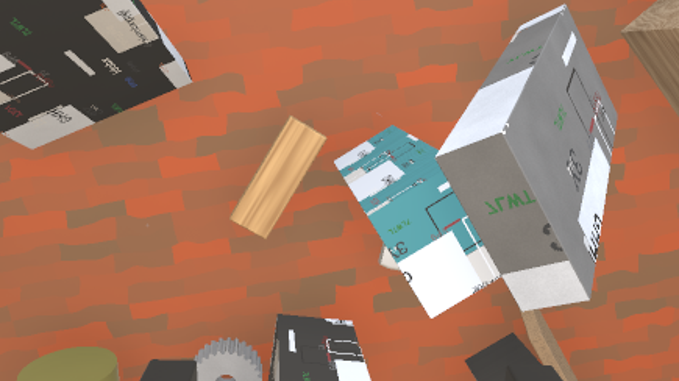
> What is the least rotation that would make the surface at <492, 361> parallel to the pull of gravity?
0°.
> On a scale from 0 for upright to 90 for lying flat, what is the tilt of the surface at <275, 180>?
90°.
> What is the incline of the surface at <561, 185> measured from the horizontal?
53°.
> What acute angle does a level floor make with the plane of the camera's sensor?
15°.
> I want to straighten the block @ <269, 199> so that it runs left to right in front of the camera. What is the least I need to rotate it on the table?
58°.
